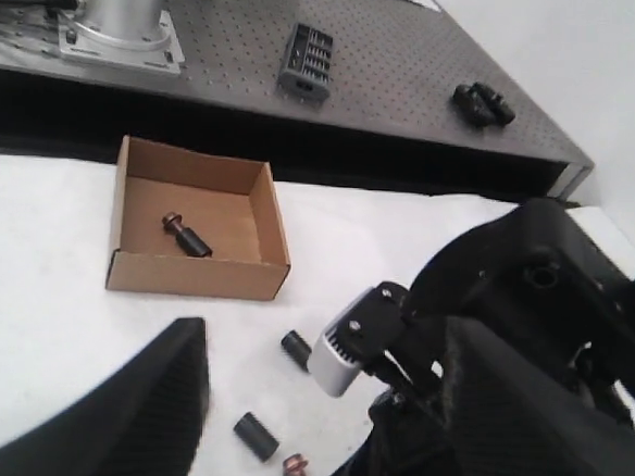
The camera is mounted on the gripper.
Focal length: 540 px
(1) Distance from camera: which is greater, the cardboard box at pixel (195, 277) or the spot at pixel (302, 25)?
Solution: The spot at pixel (302, 25).
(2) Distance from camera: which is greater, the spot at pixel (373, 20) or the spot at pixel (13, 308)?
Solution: The spot at pixel (373, 20).
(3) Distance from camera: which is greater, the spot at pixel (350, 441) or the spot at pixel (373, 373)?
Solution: The spot at pixel (350, 441).
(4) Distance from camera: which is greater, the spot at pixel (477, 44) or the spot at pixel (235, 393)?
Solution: The spot at pixel (477, 44).
